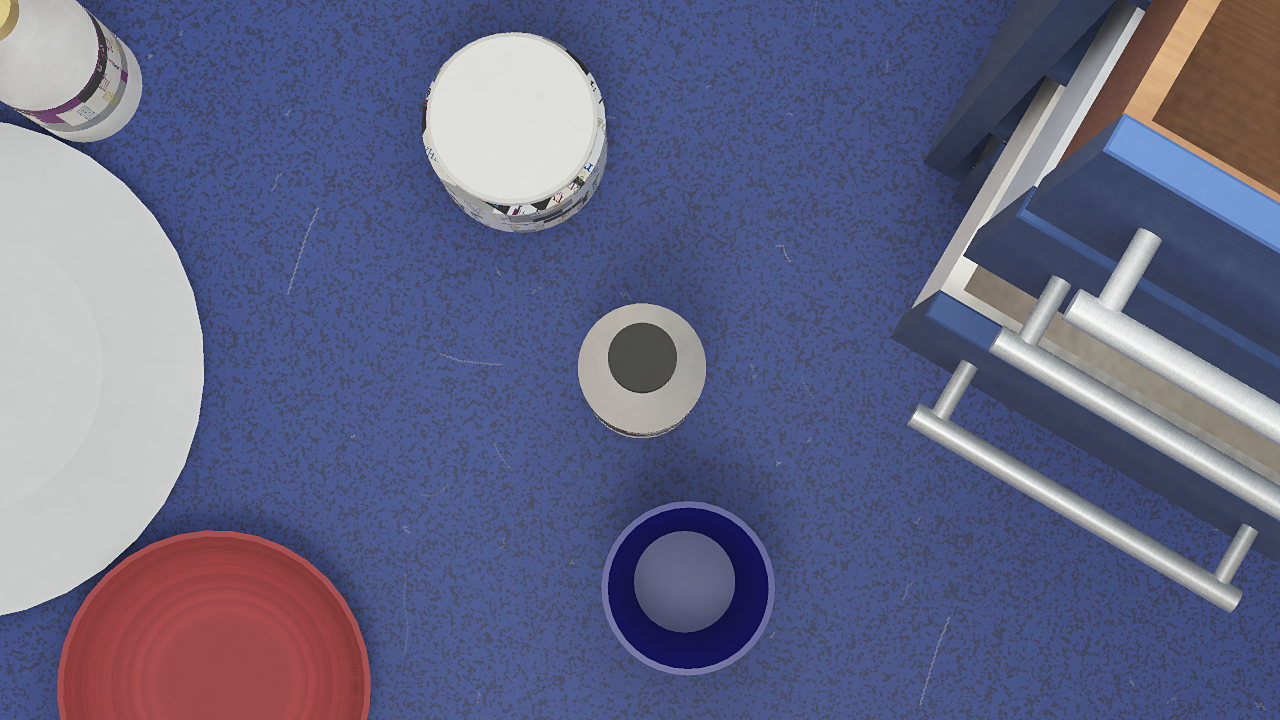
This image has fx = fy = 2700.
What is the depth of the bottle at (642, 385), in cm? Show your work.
True size ≈ 6.2 cm
Opposite edges: (642, 304), (642, 437)
Size in pixels = 437 - 304 = 133 px
Distance from the camera = focal length · true size / size in pixels = 2700 · 6.2 / 133 = 125.9 cm
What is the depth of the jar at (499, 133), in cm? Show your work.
True size ≈ 8.8 cm
Opposite edges: (423, 140), (605, 124)
Size in pixels = √((605 - 423)² + (140 - 124)²) = 183 px
Distance from the camera = focal length · true size / size in pixels = 2700 · 8.8 / 183 = 129.8 cm
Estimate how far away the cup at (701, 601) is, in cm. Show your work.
True size ≈ 8.3 cm
Opposite edges: (627, 527), (749, 649)
Size in pixels = √((749 - 627)² + (649 - 527)²) = 173 px
Distance from the camera = focal length · true size / size in pixels = 2700 · 8.3 / 173 = 129.5 cm
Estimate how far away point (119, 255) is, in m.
1.386
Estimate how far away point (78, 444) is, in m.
1.390
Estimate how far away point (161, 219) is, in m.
1.400
